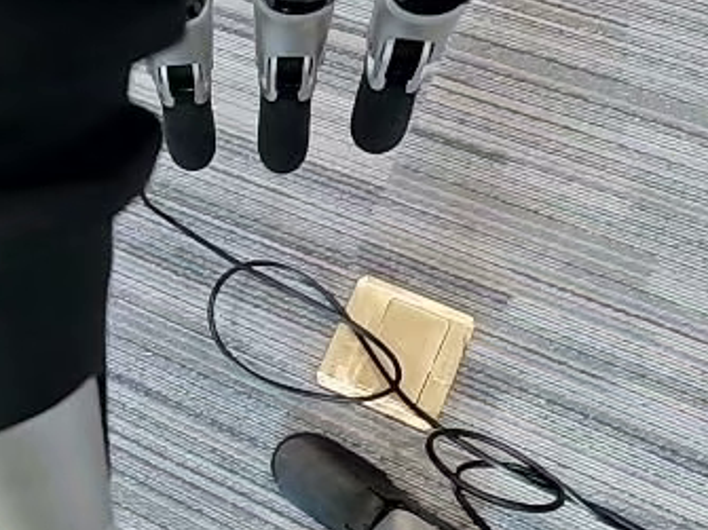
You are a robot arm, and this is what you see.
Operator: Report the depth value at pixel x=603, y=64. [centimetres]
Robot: 69.1 cm
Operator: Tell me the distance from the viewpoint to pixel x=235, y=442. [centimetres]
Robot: 59.2 cm
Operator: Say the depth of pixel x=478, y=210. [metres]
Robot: 0.654 m
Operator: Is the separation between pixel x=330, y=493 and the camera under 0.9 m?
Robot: yes
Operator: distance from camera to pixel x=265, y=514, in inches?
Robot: 22.9 in
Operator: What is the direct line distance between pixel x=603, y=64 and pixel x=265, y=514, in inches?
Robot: 20.3 in
